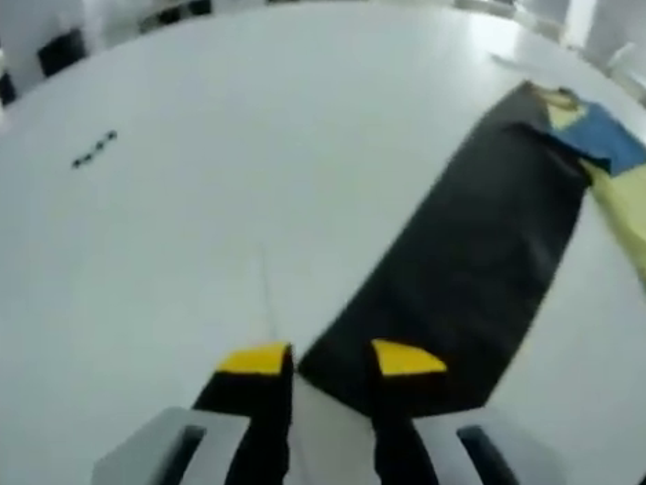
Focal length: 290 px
- Which object lies further away from the lens, pixel (325, 390) or pixel (161, 150)?
a. pixel (325, 390)
b. pixel (161, 150)
- b
- If you measured straight from pixel (270, 312) to pixel (325, 390) with a ruler, what would you get?
a. 5.3 inches
b. 1.9 inches
c. 8.9 inches
d. 3.2 inches
- b
- How much larger is the depth of pixel (157, 148) than that of pixel (364, 324)?
a. 7.5 inches
b. 3.6 inches
- b
- Depth to pixel (376, 232), please.
a. 11.1 inches
b. 6.8 inches
c. 18.0 inches
d. 29.3 inches
- b
- Give me the direct distance from pixel (376, 232) to pixel (157, 148).
a. 5.2 inches
b. 13.1 inches
c. 8.3 inches
- c
- Work out which of pixel (208, 64) and pixel (270, 312) is closer to the camera.
a. pixel (270, 312)
b. pixel (208, 64)
- a
- Please compute the straight-line distance between pixel (161, 150) and pixel (208, 64).
a. 14.5 inches
b. 41.1 inches
c. 24.4 inches
d. 8.6 inches
- d
